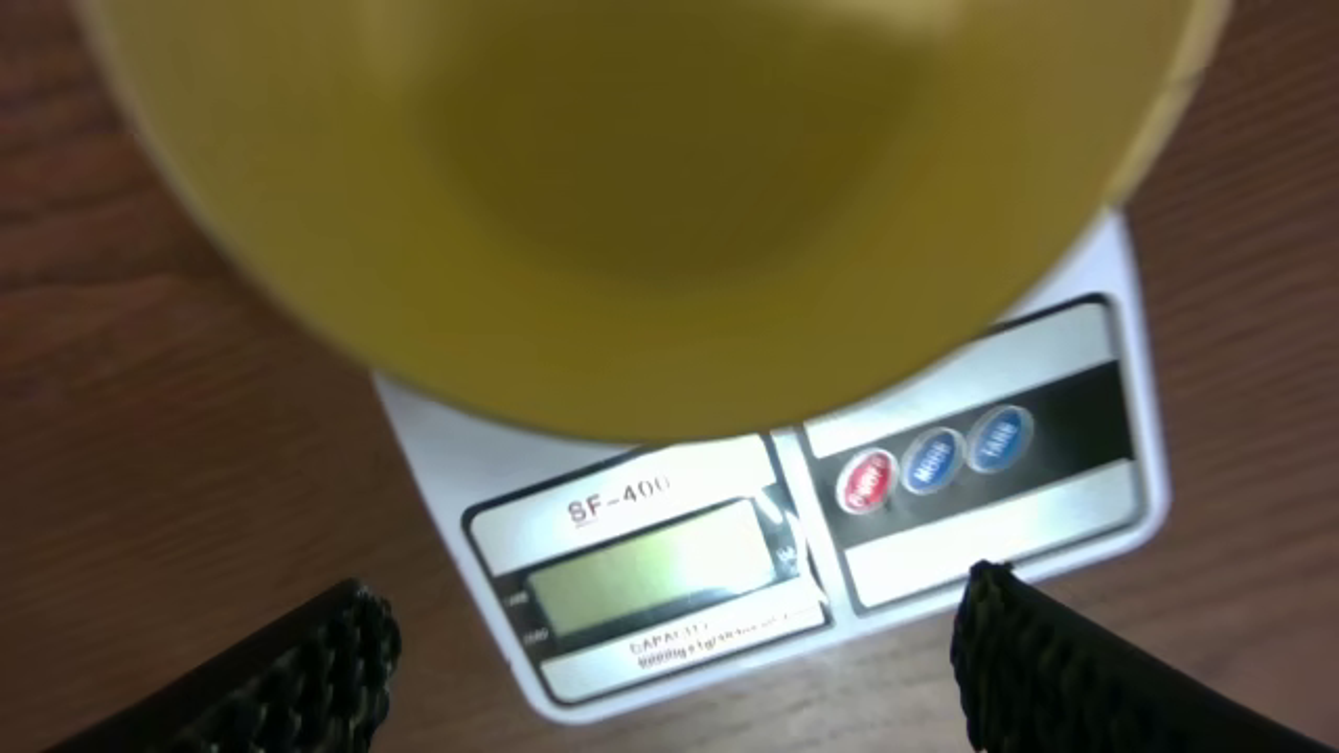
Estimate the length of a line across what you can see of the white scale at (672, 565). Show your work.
Actual size: about 15.2 cm
Edges: (453, 556), (1154, 402)
Size in pixels = sqrt((1154 - 453)^2 + (556 - 402)^2) = 718 px
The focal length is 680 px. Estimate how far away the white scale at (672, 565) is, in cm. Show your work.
Depth = focal length * actual size / size in pixels = 680 * 15.2 / 718 = 14.4 cm
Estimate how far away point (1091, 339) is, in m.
0.137
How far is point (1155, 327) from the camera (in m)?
0.157
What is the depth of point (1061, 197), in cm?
7.7
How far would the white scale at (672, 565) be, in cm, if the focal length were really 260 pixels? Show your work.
Depth = focal length * actual size / size in pixels = 260 * 15.2 / 718 = 5.5 cm
